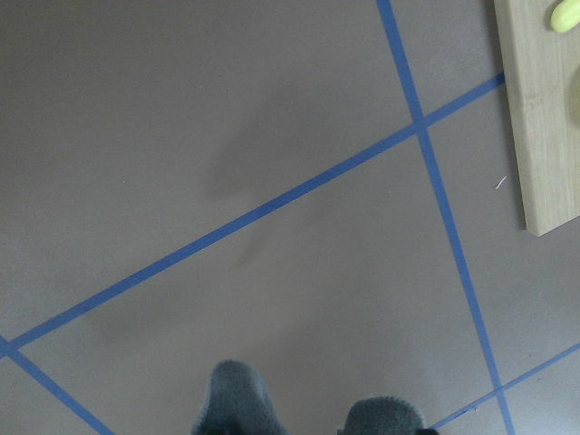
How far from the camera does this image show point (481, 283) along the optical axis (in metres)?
0.457

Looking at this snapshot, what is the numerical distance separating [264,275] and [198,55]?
193 mm

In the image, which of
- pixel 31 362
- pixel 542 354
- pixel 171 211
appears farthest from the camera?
pixel 542 354

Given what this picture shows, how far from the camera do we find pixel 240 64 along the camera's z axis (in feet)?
0.998

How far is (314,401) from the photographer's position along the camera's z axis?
0.474 meters

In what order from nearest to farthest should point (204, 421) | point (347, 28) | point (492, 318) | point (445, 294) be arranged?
point (204, 421) → point (347, 28) → point (445, 294) → point (492, 318)

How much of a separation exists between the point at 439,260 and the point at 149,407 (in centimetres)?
32.6

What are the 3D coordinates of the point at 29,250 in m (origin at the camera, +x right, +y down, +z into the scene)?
(-0.201, 0.024, 0.324)

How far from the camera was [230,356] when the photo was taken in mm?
417

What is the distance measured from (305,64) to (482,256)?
275mm

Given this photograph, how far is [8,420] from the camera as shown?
385 millimetres

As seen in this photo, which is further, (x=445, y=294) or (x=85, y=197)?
(x=445, y=294)

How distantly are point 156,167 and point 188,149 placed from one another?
28 mm

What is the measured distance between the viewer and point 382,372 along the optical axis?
1.578 ft

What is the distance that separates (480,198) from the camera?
40.8 cm

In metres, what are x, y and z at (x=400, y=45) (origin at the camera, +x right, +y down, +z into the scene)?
(0.085, -0.135, 0.326)

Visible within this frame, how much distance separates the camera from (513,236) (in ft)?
1.441

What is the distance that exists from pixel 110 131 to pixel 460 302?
1.268 feet

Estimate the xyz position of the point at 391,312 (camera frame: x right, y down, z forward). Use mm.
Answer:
(106, 97, 443)

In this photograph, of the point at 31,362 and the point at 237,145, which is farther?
the point at 31,362

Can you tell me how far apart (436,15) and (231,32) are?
15.8 centimetres

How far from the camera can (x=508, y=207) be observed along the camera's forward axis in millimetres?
422

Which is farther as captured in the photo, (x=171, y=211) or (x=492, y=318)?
(x=492, y=318)
